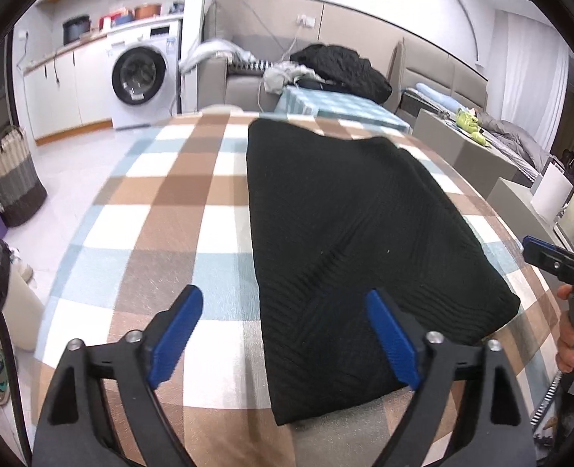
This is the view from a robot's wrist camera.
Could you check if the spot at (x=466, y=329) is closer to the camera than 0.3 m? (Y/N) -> Y
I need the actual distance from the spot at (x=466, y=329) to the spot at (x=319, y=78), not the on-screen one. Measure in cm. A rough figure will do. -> 174 cm
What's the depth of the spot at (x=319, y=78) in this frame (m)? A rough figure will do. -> 1.41 m
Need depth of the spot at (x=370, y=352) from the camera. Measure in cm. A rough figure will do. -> 15 cm
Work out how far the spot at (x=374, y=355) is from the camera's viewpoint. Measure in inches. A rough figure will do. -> 6 in
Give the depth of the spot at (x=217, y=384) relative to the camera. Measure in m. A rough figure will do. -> 0.14 m
